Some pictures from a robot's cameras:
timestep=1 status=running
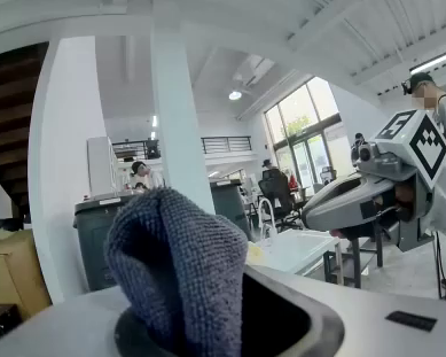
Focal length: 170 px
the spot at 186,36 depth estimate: 4.1 feet
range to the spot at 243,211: 4.7 feet
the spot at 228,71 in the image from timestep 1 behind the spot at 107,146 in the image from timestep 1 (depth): 9.0 feet
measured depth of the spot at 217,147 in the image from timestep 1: 19.7 feet
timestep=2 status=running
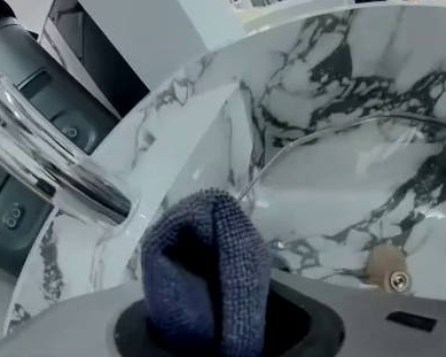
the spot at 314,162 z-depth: 0.7 feet
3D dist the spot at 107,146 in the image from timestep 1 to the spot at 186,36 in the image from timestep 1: 5.0 feet
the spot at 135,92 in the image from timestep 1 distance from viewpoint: 15.6 feet
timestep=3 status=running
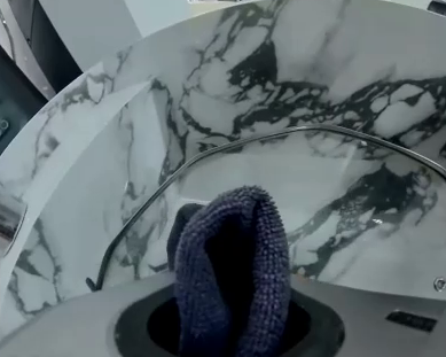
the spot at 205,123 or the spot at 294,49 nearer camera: the spot at 294,49
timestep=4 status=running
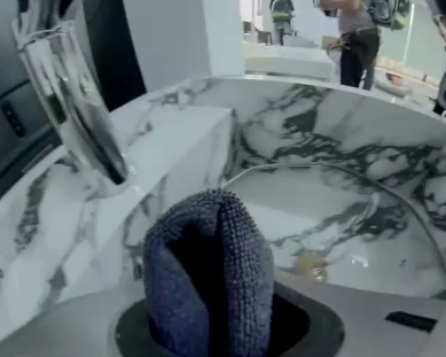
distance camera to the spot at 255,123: 0.9 feet
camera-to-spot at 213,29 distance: 1.0 feet
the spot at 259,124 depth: 0.9 feet
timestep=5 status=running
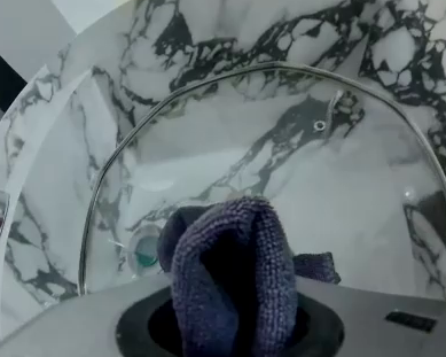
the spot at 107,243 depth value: 0.6 feet
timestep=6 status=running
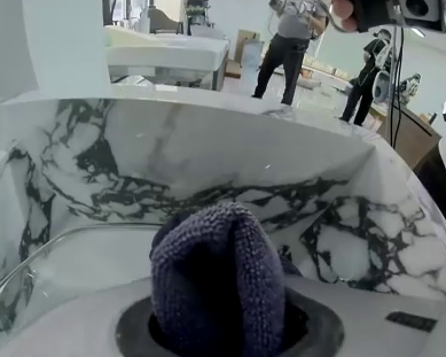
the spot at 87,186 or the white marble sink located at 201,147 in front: the white marble sink located at 201,147
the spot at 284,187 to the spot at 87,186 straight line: 0.6 feet
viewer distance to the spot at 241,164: 0.4 feet
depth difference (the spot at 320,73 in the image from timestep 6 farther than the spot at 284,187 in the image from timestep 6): 10.1 feet
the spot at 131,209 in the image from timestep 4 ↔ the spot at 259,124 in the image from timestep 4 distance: 0.7 feet
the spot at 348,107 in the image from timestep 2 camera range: 0.6 feet
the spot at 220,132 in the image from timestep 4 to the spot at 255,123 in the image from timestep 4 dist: 0.2 feet
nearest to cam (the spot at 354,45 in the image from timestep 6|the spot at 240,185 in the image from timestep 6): the spot at 240,185 in the image from timestep 6
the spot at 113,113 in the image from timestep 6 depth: 0.3 feet
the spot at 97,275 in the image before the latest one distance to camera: 0.5 feet
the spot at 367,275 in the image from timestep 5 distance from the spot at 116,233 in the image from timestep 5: 0.9 feet
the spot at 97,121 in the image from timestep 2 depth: 1.4 feet
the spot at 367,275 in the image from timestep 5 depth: 0.4 feet
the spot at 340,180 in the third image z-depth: 0.6 feet
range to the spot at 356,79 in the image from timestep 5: 0.6 feet
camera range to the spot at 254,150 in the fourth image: 1.0 feet
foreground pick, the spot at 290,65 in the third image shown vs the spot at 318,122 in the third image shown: the spot at 290,65 in the third image shown
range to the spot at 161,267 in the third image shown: 0.6 feet
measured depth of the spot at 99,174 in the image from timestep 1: 5.8 feet
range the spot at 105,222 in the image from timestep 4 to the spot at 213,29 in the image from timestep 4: 1.3 feet
